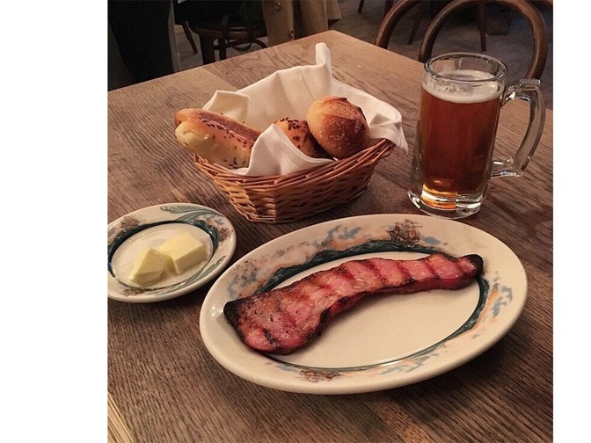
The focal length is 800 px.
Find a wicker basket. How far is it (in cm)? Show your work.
Location: (296, 187)
Edges: (228, 196), (391, 150)
Apparent span = √((391 - 228)² + (196 - 150)²) = 169 px
Physical span ≈ 16.2 cm
Distance from the camera = focal length · physical span / apparent span = 800 · 16.2 / 169 = 76.7 cm
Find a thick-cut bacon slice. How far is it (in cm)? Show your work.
Location: (338, 295)
Edges: (234, 327), (480, 257)
Apparent span = √((480 - 234)² + (327 - 257)²) = 256 px
Physical span ≈ 21.1 cm
Distance from the camera = focal length · physical span / apparent span = 800 · 21.1 / 256 = 65.9 cm
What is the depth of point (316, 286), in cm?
66.9
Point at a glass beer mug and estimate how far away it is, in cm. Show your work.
Location: (466, 132)
Edges: (440, 214), (489, 56)
Apparent span = √((489 - 440)² + (214 - 56)²) = 165 px
Physical span ≈ 15.7 cm
Distance from the camera = focal length · physical span / apparent span = 800 · 15.7 / 165 = 76.1 cm
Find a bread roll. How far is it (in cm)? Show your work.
Location: (215, 137)
Edges: (174, 119), (251, 151)
Apparent span = √((251 - 174)² + (151 - 119)²) = 83 px
Physical span ≈ 7.9 cm
Distance from the camera = focal length · physical span / apparent span = 800 · 7.9 / 83 = 76.1 cm
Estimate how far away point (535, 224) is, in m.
0.77
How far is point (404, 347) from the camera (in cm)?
63.0
